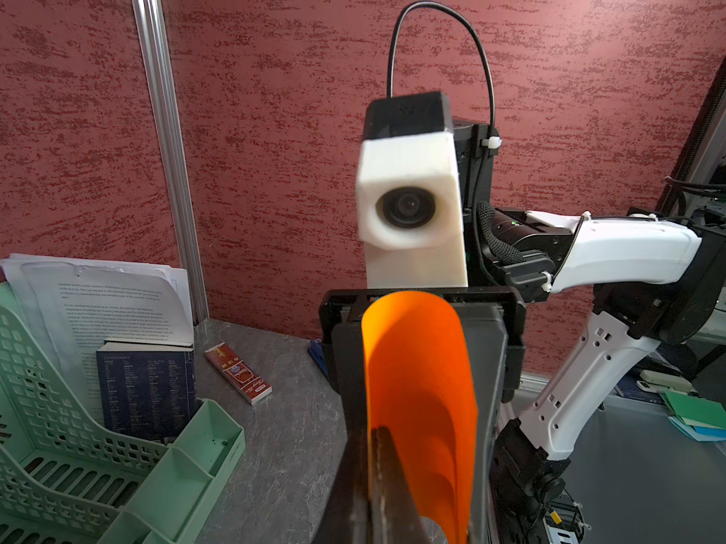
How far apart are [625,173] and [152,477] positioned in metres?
0.90

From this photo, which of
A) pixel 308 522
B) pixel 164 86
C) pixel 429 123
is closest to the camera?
pixel 429 123

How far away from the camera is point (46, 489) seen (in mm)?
392

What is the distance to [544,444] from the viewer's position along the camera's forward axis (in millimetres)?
417

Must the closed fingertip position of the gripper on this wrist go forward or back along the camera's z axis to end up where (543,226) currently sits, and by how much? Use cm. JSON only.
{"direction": "forward", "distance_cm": 17.2}

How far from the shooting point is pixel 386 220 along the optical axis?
0.10m

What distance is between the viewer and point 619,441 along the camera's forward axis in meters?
0.62

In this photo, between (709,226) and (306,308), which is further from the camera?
(306,308)

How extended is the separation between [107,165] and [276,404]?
1.729ft

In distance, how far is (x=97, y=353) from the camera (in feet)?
1.51

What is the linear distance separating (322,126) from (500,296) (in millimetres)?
583

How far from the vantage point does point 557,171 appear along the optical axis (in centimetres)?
58.3

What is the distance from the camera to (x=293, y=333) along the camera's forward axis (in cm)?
85.7

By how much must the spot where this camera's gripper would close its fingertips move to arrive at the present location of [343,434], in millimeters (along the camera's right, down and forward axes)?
(-39, 242, 492)

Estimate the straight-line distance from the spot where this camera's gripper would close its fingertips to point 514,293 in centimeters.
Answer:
9.6

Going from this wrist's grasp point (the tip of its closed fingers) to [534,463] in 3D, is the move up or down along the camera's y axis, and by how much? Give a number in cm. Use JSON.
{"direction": "down", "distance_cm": 20.2}

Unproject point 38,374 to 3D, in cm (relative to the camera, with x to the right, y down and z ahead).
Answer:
(-45.0, 13.4, 43.6)

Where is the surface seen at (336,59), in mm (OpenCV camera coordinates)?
(-48, -376, 576)

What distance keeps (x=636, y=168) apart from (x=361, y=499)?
2.440 feet

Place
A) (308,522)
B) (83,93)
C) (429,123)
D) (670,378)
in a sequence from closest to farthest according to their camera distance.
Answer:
(429,123) < (308,522) < (83,93) < (670,378)

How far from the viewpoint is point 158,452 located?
1.515 feet

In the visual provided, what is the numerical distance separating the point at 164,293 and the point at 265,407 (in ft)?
0.98

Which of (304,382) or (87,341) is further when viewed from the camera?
(304,382)

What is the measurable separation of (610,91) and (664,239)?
385 millimetres

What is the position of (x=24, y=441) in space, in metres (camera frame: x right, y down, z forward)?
(-0.535, 0.251, 0.497)

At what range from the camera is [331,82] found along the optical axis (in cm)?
59.3

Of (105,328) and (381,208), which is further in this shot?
(105,328)
